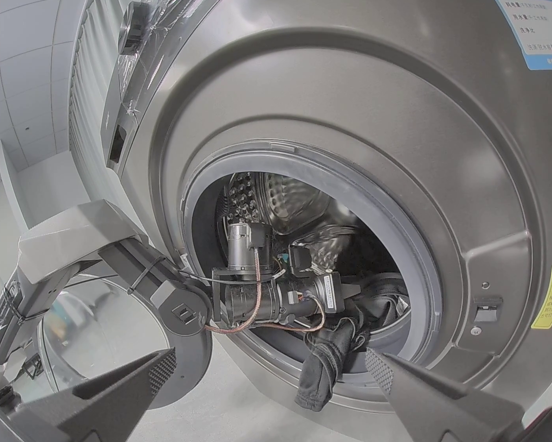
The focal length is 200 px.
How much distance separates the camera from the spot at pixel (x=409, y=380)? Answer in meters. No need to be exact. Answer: 0.06 m
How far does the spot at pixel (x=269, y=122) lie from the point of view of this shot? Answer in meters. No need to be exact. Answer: 0.14 m
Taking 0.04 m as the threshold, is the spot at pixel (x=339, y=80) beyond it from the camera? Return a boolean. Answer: true
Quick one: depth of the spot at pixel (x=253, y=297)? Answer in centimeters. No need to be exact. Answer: 22 cm
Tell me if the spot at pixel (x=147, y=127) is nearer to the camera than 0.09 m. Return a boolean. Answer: false
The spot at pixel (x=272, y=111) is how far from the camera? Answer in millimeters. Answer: 133 mm
